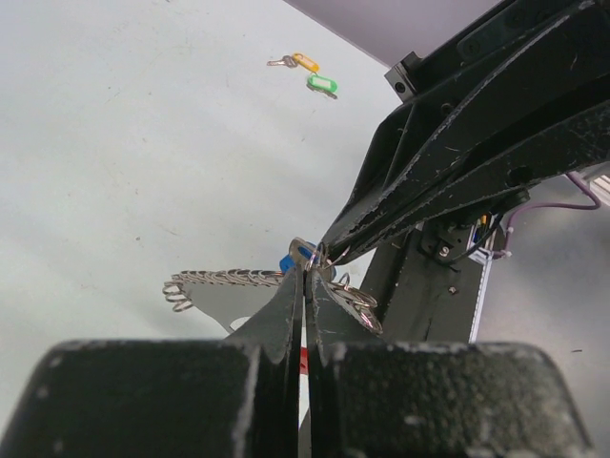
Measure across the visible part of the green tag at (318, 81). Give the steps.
Physical size ≈ 5.0 cm
Edge pixels: (308, 78), (337, 88)
Apparent size = sqrt((337 - 308)^2 + (88 - 78)^2) = 31 px
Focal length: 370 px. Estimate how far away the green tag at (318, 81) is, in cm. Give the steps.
Depth = focal length * physical size / apparent size = 370 * 5.0 / 31 = 59.7 cm
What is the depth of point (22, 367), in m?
0.32
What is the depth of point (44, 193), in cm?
39.2
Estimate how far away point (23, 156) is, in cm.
40.3
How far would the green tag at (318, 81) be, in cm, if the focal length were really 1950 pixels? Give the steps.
Depth = focal length * physical size / apparent size = 1950 * 5.0 / 31 = 314.5 cm
